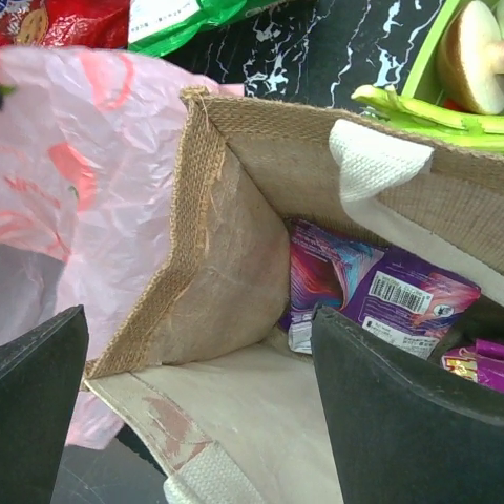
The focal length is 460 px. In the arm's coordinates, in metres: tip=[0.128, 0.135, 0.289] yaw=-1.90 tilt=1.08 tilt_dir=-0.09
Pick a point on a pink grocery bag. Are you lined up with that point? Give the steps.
Pink grocery bag: at (18, 230)
Going straight down, the gripper lands at: (323, 321)
Offset right in the image ≈ -0.239 m
Offset up in the image ≈ 0.080 m
Image right, in the arm's axes = (cos(yaw), sin(yaw)) = (cos(-1.90), sin(-1.90)) = (-0.323, -0.946)
Image up, in the arm's axes = (-sin(yaw), cos(yaw)) = (0.946, -0.323)
Move = offset right × image right + offset up × image up = -0.239 × (-0.323, -0.946) + 0.080 × (0.946, -0.323) = (0.153, 0.200) m
New position = tip + move = (0.128, 0.135) + (0.153, 0.200) = (0.281, 0.335) m
Length of the move = √(0.153² + 0.200²) = 0.252 m
Lined up (within 0.02 m)? 0.252 ≥ 0.02, so no
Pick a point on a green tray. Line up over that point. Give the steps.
Green tray: at (423, 83)
Going straight down, the gripper lands at: (323, 321)
Offset right in the image ≈ 0.090 m
Offset up in the image ≈ 0.168 m
Image right, in the arm's axes = (cos(yaw), sin(yaw)) = (cos(-1.90), sin(-1.90)) = (-0.323, -0.946)
Image up, in the arm's axes = (-sin(yaw), cos(yaw)) = (0.946, -0.323)
Move = offset right × image right + offset up × image up = 0.090 × (-0.323, -0.946) + 0.168 × (0.946, -0.323) = (0.130, -0.139) m
New position = tip + move = (0.128, 0.135) + (0.130, -0.139) = (0.258, -0.004) m
Length of the move = √(0.130² + (-0.139)²) = 0.190 m
Lined up before moving (within 0.02 m)? 0.190 ≥ 0.02, so no
